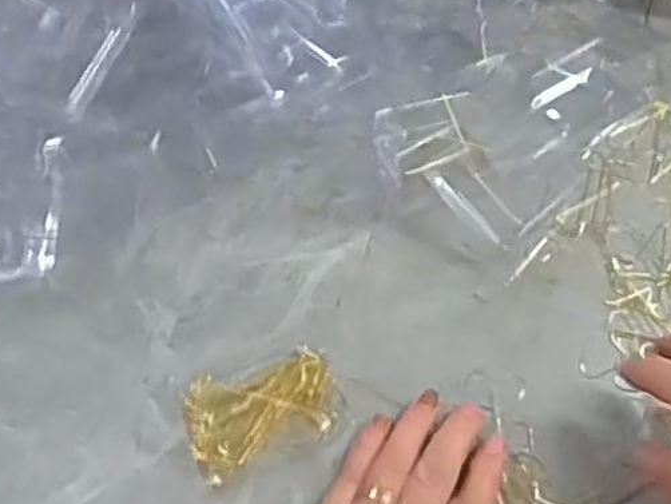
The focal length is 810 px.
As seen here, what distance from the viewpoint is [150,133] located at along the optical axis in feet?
1.639

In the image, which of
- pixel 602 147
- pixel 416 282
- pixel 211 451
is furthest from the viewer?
pixel 602 147

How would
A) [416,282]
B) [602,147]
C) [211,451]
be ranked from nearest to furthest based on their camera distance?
[211,451]
[416,282]
[602,147]

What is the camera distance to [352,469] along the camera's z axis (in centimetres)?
39.2

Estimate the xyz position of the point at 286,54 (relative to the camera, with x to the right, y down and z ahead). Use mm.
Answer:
(-31, -128, 517)

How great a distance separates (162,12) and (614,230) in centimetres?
30.4

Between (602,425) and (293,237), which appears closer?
(602,425)

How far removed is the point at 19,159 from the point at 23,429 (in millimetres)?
153

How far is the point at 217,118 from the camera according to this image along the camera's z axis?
50.8 centimetres

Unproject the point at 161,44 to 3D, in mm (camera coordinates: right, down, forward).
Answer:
(-107, -128, 498)

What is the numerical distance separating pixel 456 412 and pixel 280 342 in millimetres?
99

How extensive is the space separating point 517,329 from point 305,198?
0.481 feet

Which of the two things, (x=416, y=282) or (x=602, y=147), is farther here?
(x=602, y=147)

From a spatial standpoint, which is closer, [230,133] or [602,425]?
[602,425]

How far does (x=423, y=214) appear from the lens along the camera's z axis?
1.588 feet

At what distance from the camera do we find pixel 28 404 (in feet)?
1.405

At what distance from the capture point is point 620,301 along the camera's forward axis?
454mm

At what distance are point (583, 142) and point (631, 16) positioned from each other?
13.4 centimetres

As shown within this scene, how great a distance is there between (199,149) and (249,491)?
8.08 inches

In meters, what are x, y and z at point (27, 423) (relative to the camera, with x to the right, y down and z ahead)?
(-0.149, 0.081, 0.423)

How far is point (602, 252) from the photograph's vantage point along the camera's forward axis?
47.2 centimetres

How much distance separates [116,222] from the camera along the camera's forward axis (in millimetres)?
479

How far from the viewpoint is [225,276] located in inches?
18.39
